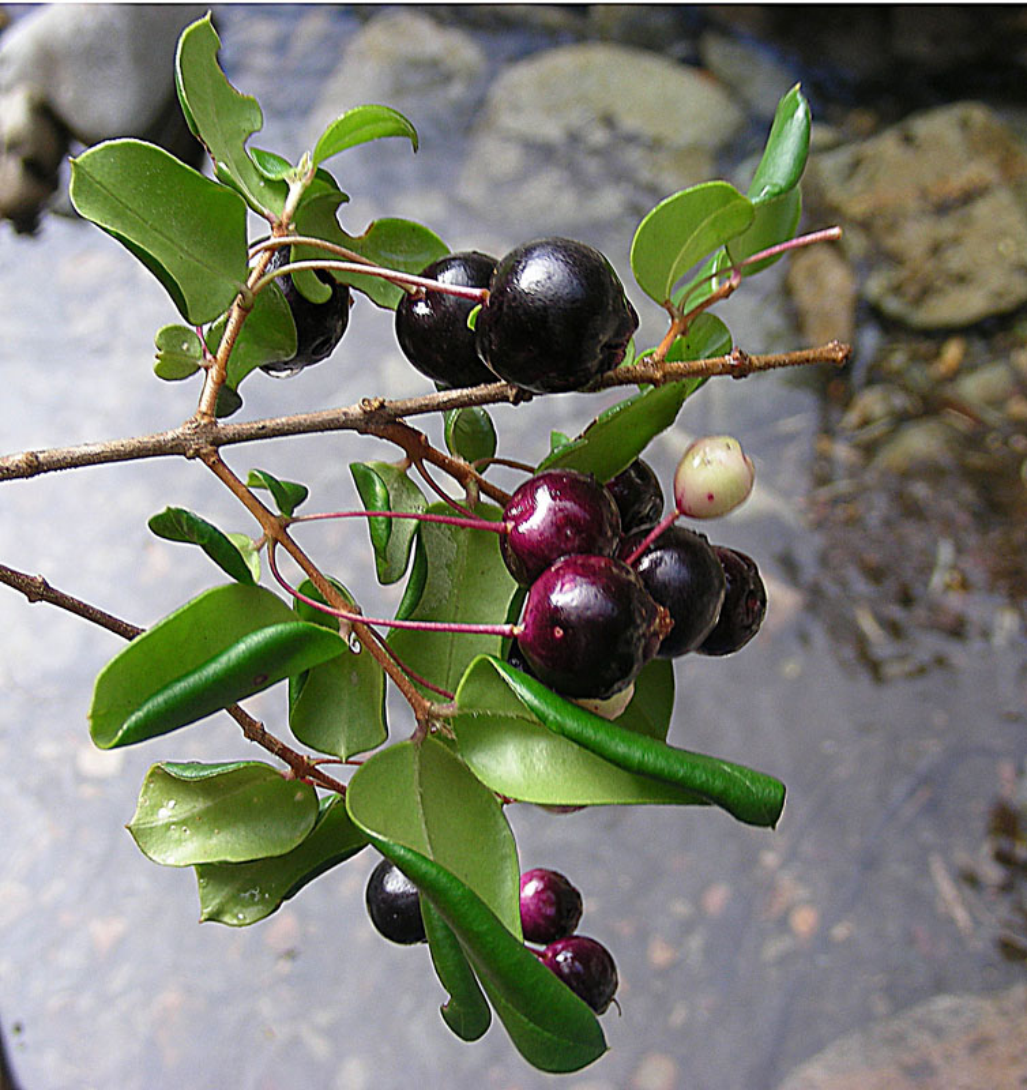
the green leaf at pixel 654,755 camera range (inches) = 5
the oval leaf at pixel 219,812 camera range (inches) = 5
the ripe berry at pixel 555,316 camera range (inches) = 5
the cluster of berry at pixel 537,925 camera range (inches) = 6
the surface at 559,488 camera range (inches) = 5
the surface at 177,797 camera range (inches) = 5
